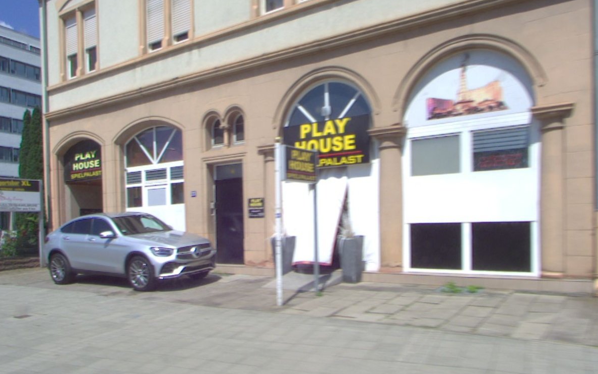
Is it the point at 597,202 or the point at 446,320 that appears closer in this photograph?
the point at 446,320

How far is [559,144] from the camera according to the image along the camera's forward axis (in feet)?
27.6

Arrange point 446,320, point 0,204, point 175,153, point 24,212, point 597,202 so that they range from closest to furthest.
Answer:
1. point 446,320
2. point 597,202
3. point 175,153
4. point 0,204
5. point 24,212

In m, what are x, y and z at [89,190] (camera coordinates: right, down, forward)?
(-7.43, 0.12, 17.24)

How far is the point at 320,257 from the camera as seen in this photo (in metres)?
10.1

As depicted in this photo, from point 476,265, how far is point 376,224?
83.5 inches

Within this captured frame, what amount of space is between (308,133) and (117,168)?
22.0ft

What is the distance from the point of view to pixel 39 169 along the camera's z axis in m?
16.8

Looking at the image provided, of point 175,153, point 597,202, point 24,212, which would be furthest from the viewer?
point 24,212

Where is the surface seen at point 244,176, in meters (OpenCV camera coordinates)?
(-1.33, -0.24, 11.92)

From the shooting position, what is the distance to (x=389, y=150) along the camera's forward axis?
9998 millimetres

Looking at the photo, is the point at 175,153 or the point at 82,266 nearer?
the point at 82,266

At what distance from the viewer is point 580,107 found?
828 cm

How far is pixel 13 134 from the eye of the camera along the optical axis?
5326 centimetres

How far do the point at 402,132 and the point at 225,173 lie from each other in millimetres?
4908

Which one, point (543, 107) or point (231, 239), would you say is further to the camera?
point (231, 239)

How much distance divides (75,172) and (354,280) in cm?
1098

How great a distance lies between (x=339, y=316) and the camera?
7.20 meters

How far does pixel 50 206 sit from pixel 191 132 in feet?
22.4

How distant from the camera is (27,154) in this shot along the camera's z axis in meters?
16.8

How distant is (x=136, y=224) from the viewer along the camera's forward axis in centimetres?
1217

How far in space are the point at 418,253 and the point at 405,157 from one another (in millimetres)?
1833

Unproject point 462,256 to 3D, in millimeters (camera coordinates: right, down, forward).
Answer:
(3013, 1250, 9247)
